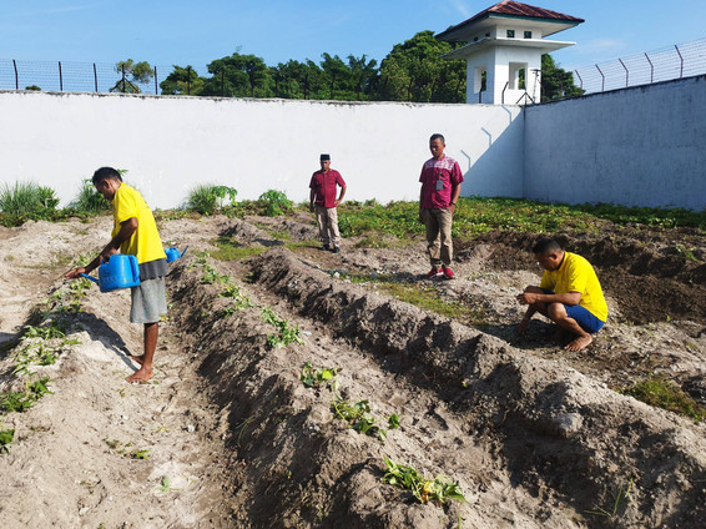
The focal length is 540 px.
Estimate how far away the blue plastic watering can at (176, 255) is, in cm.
504.3
